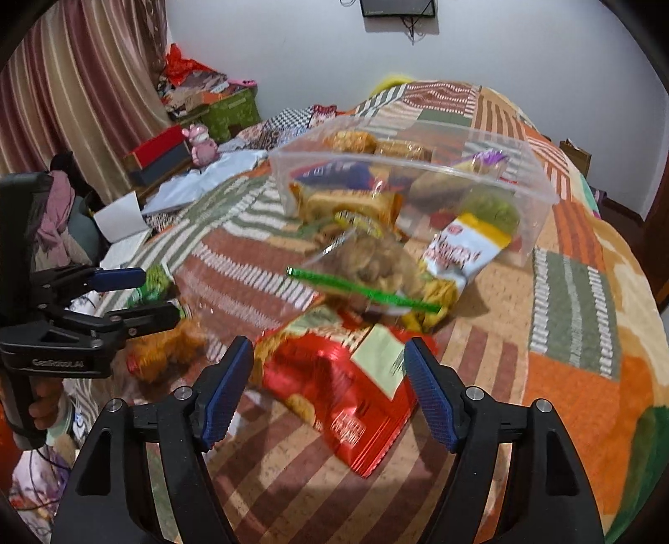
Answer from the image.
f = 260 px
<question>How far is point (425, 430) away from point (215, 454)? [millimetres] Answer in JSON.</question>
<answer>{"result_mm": 105}</answer>
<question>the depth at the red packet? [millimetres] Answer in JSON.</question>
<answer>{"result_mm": 105}</answer>
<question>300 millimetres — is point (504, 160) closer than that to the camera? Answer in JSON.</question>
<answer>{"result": true}</answer>
